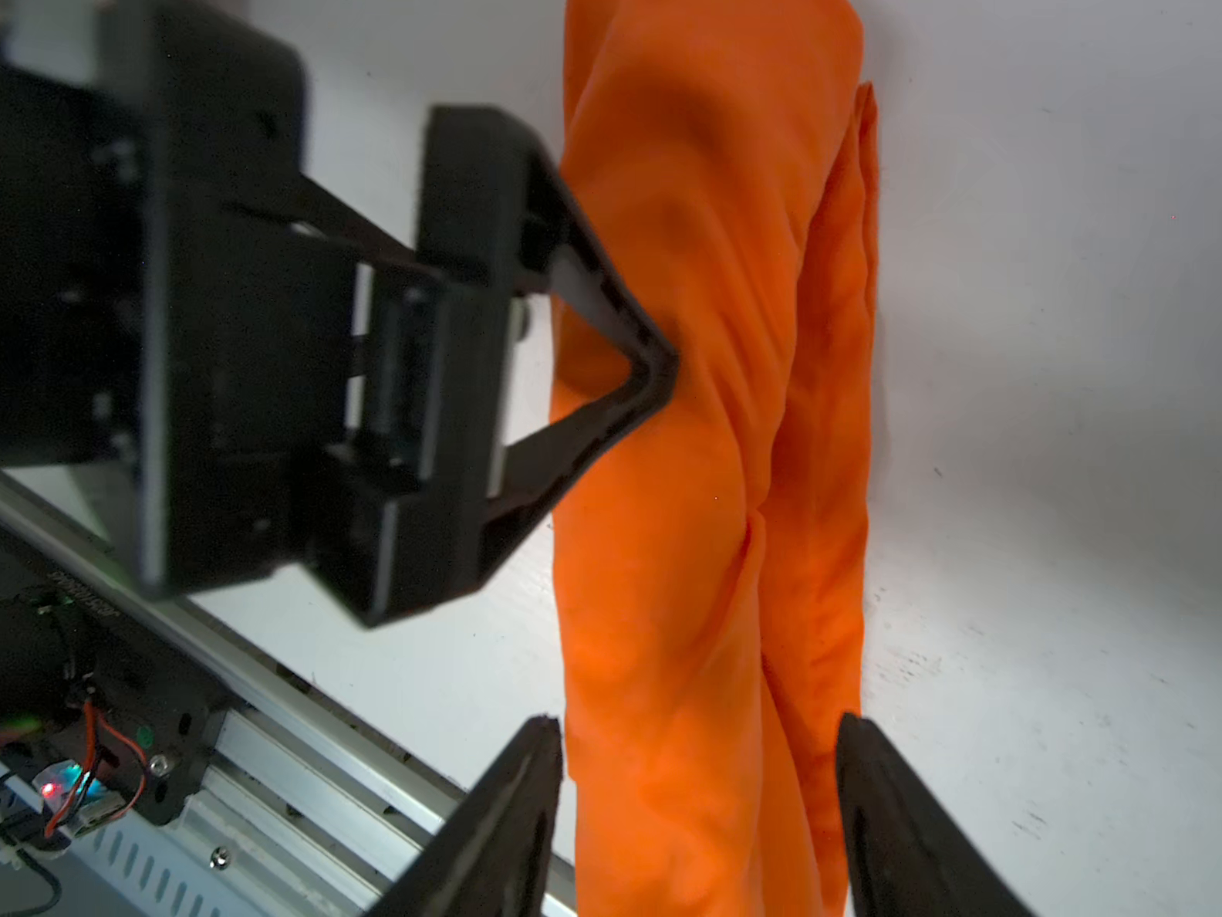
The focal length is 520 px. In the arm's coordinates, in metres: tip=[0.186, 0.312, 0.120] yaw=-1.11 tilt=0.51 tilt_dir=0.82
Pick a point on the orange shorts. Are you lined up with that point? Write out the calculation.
Orange shorts: pixel (691, 552)
Spot straight below the gripper: (716, 666)
Offset right in the image ≈ -0.006 m
Offset up in the image ≈ 0.028 m
Image right, in the arm's axes = (cos(yaw), sin(yaw)) = (cos(-1.11), sin(-1.11)) = (0.445, -0.896)
Image up, in the arm's axes = (-sin(yaw), cos(yaw)) = (0.896, 0.445)
Move = offset right * image right + offset up * image up = -0.006 * (0.445, -0.896) + 0.028 * (0.896, 0.445) = (0.022, 0.018) m
New position = tip + move = (0.186, 0.312) + (0.022, 0.018) = (0.208, 0.330) m
Distance to move = sqrt(0.022^2 + 0.018^2) = 0.028 m
Lined up (within 0.02 m)? 0.028 >= 0.02, so no
